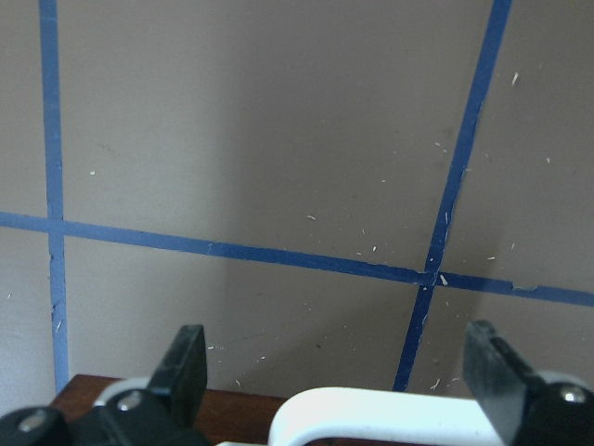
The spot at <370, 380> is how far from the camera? About 301 millimetres
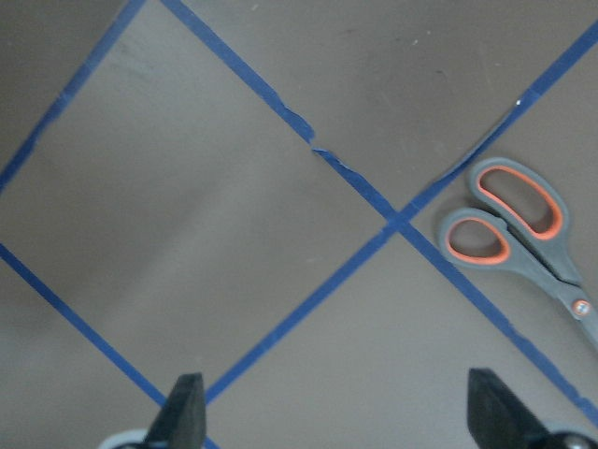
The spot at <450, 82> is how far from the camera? About 280 millimetres
